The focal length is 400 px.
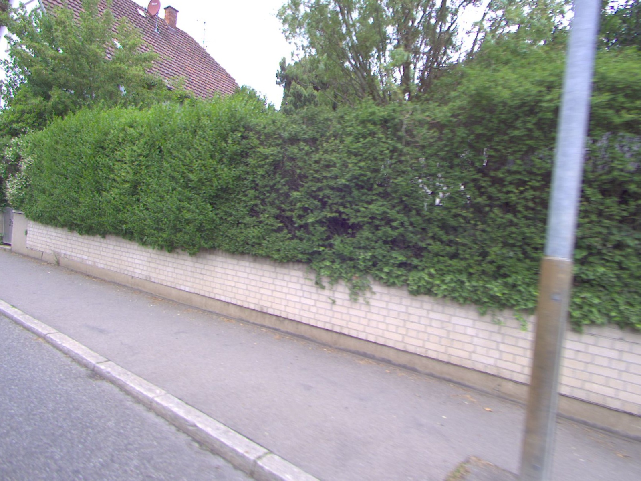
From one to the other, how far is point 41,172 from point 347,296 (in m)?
8.12

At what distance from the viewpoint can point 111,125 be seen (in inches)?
300

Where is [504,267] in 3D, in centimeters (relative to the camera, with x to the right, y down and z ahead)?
(185, 26, 390)

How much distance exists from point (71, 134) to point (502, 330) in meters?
8.62

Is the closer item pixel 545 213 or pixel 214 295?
pixel 545 213

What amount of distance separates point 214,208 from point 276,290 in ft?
5.16

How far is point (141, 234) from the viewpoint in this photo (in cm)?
732

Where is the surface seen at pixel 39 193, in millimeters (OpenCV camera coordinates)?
(-6430, -1035, 9298)

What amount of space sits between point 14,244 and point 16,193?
1.57 m

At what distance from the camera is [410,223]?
436cm

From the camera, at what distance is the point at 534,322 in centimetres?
376

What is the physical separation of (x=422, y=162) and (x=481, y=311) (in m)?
1.63

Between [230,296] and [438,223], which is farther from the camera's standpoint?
[230,296]

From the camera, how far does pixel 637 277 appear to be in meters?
3.34

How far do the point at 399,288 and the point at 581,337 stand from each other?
5.99ft

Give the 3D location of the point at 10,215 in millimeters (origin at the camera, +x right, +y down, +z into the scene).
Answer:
(-9045, -695, 11866)

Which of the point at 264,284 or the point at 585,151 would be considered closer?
the point at 585,151

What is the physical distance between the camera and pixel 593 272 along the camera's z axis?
341 cm

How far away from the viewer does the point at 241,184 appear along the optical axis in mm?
5812

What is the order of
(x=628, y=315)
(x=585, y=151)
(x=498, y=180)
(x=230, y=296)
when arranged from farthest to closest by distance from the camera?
(x=230, y=296)
(x=498, y=180)
(x=628, y=315)
(x=585, y=151)

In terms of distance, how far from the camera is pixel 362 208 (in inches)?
185

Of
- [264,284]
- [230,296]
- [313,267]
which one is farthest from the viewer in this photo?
[230,296]

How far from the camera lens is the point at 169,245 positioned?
6892 mm
